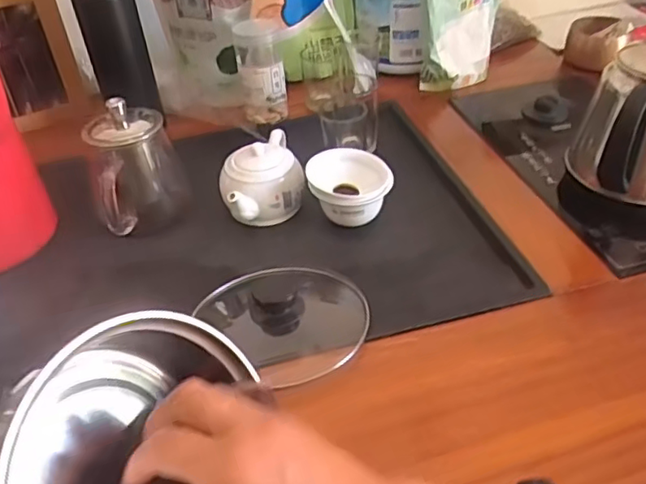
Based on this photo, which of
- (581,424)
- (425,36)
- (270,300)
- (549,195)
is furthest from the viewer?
(425,36)

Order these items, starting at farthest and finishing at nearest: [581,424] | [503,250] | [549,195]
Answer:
[549,195] → [503,250] → [581,424]

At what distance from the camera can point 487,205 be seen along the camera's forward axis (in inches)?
22.94

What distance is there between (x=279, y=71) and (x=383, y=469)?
0.470 meters

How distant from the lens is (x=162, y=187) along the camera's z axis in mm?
602

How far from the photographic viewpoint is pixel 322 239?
57.1cm

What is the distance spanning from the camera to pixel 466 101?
779mm

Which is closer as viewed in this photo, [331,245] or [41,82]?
[331,245]

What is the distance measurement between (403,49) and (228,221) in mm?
327

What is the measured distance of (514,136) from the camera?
63.6 centimetres

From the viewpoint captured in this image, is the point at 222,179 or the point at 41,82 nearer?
the point at 222,179

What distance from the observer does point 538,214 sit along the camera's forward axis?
55.1cm

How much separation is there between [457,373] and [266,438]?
20.5 centimetres

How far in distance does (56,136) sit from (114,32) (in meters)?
0.196

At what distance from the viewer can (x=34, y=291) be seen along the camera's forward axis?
541mm

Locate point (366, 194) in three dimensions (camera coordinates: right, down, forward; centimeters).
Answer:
(4.0, -4.5, 55.9)

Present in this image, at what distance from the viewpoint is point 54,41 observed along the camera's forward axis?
0.711 m

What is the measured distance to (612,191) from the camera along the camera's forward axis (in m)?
0.514

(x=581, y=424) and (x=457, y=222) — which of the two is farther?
(x=457, y=222)

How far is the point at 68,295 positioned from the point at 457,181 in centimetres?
38.7

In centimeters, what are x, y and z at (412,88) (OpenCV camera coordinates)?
(11.3, -19.3, 74.9)

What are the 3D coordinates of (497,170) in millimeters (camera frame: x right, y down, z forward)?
(178, -72, 606)

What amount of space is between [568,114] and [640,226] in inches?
7.27
